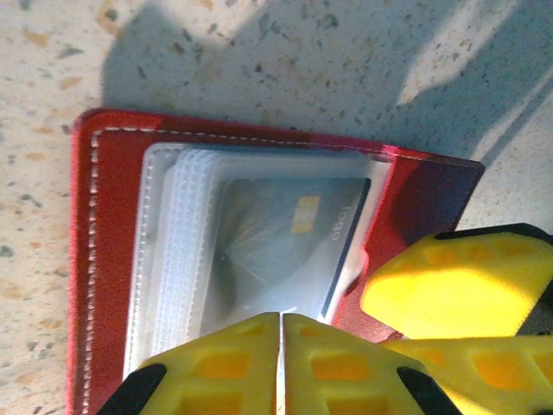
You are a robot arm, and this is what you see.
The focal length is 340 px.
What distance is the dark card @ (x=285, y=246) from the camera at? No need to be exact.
Somewhere near 9 cm.
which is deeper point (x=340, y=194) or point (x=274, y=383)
It would be point (x=340, y=194).
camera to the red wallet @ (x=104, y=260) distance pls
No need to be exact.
It's about 7 cm away.
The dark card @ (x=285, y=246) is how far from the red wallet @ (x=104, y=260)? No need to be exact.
Roughly 4 cm.
